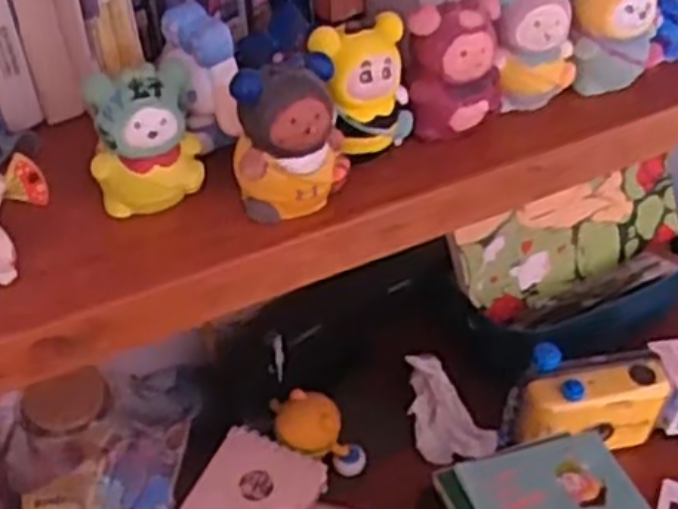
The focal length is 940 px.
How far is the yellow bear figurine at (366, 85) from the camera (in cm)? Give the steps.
Edge pixels: (342, 24), (371, 155)
Physical size ≈ 5.0 cm
Apparent size = √((371 − 342)² + (155 − 24)²) = 134 px
Distance = focal length × physical size / apparent size = 940 × 5.0 / 134 = 35.1 cm
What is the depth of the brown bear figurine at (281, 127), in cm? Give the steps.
Edge pixels: (289, 58), (289, 220)
Physical size ≈ 5.7 cm
Apparent size = 220 − 58 = 162 px
Distance = focal length × physical size / apparent size = 940 × 5.7 / 162 = 33.1 cm
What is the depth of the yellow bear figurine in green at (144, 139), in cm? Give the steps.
Edge pixels: (129, 69), (155, 213)
Physical size ≈ 5.1 cm
Apparent size = √((155 − 129)² + (213 − 69)²) = 146 px
Distance = focal length × physical size / apparent size = 940 × 5.1 / 146 = 32.8 cm
